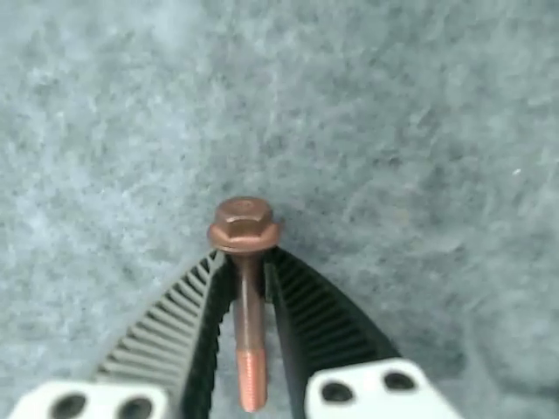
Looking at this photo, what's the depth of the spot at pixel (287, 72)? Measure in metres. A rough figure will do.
about 0.12 m
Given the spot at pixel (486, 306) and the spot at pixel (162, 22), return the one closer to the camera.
the spot at pixel (162, 22)
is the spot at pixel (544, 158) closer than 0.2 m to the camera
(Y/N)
Y
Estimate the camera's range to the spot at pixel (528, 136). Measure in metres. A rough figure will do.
about 0.13 m
